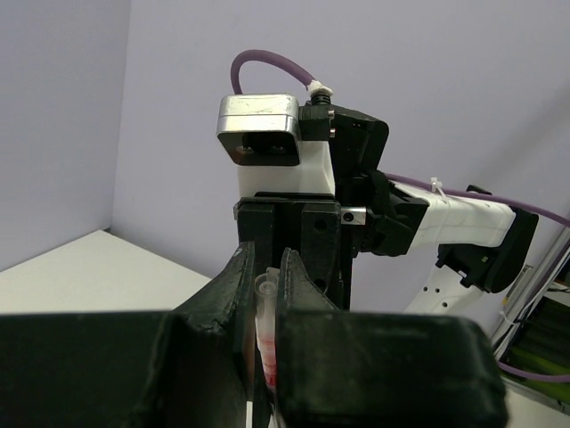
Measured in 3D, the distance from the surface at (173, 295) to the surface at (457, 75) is 0.692 m.
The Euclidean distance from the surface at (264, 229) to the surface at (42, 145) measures 0.717 m.
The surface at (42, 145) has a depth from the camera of 0.701 m.
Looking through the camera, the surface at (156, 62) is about 0.796 m away.
